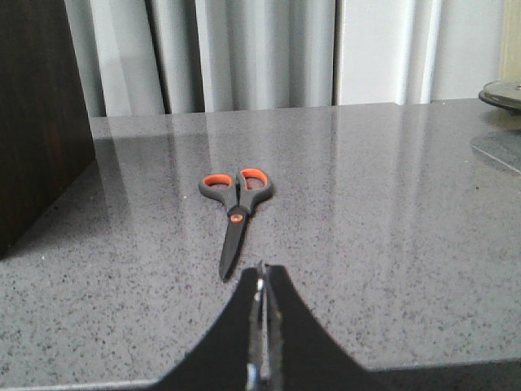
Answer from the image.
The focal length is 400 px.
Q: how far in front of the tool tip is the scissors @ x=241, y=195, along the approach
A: Estimated 0.273m.
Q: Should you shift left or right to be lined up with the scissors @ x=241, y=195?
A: Left, that's it.
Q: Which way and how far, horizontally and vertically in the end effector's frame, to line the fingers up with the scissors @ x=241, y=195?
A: Move the gripper 0.019m to the left and 0.077m down.
